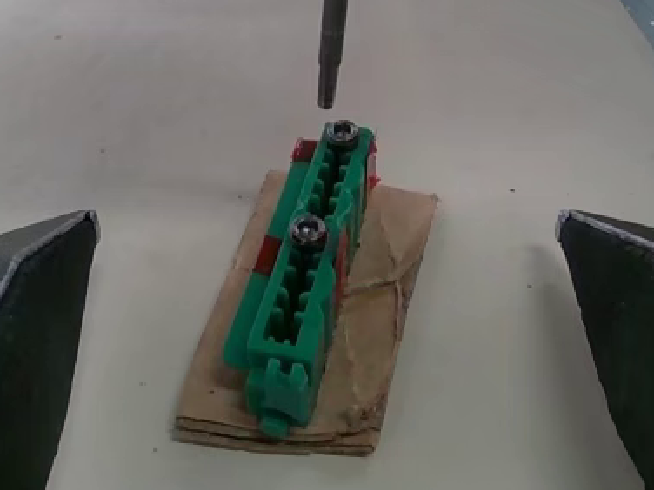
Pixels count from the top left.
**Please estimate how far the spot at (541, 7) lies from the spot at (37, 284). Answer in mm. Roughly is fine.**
134mm or so.

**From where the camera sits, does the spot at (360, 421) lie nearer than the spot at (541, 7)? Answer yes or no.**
yes

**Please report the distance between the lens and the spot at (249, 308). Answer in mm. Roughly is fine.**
Its depth is about 94mm.

